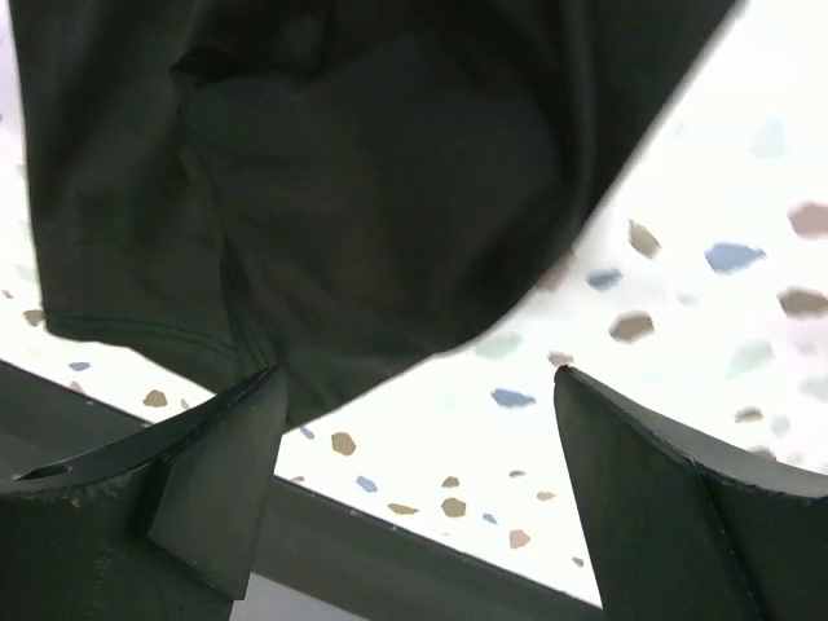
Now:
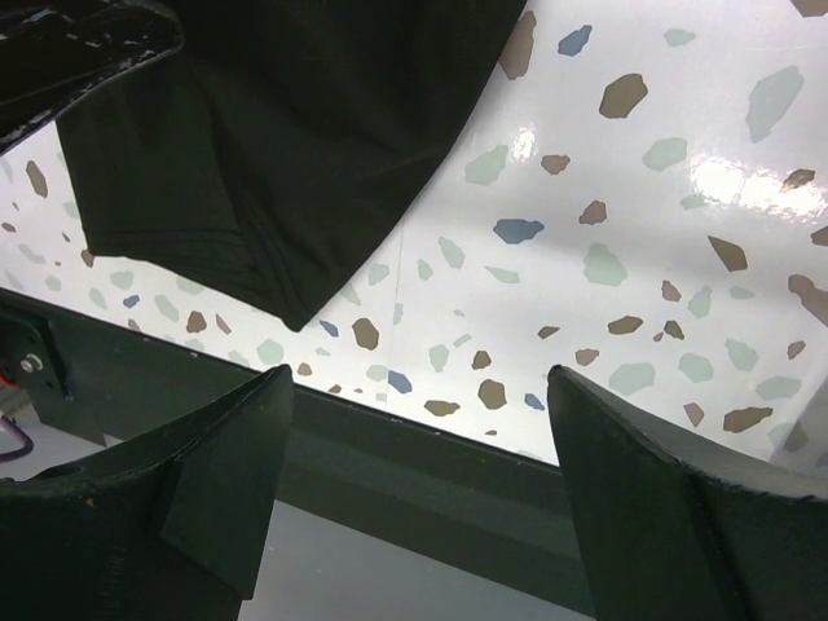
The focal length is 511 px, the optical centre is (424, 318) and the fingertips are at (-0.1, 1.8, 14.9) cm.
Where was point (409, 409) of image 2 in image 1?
[371, 505]
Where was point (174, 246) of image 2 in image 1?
[149, 336]
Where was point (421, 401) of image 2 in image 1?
[384, 502]
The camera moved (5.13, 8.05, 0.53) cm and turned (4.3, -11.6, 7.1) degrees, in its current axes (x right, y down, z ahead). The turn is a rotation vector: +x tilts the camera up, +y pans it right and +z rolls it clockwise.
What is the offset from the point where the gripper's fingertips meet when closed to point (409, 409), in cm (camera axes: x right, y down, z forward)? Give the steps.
Match in image 1: (371, 505)
Lens distortion: small
Without the rotation = (371, 505) rotated by (-4.3, 11.6, -7.1) degrees = (501, 550)
Disparity in y = 550 - 409 = 141 px
Pixels from centre = 550 - 318 = 232 px
Depth = (focal length * move down - pixels from centre * move ahead) / disparity = (511 * 8.05 - 232 * 0.53) / 141 = (4113.55 - 122.96) / 141 = 3990.59 / 141 = 28.3 cm
Right of the camera = (x - centre x) * depth / focal length = (409 - 424) * 28.3 / 511 = -0.8 cm
Down from the camera = (y - centre y) * depth / focal length = (409 - 318) * 28.3 / 511 = 5.0 cm
Offset = (right, down, depth) - fingertips = (-0.8, 5.0, 28.3) - (-0.1, 1.8, 14.9) = (-0.7, 3.2, 13.4) cm
Is that point where the fingertips would close? no
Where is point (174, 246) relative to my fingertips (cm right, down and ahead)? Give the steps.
Match in image 1: (149, 336)
Lens distortion: small
Without the rotation = (149, 336) rotated by (-4.3, 11.6, -7.1) degrees = (275, 397)
Disparity in y = 397 - 246 = 151 px
Pixels from centre = 397 - 318 = 79 px
Depth = (focal length * move down - pixels from centre * move ahead) / disparity = (511 * 8.05 - 79 * 0.53) / 151 = (4113.55 - 41.87) / 151 = 4071.68 / 151 = 27.0 cm
Right of the camera: about -13.4 cm
Down from the camera: about -3.8 cm
Offset = (right, down, depth) - fingertips = (-13.4, -3.8, 27.0) - (-0.1, 1.8, 14.9) = (-13.3, -5.6, 12.1) cm
Is that point where the fingertips would close? no
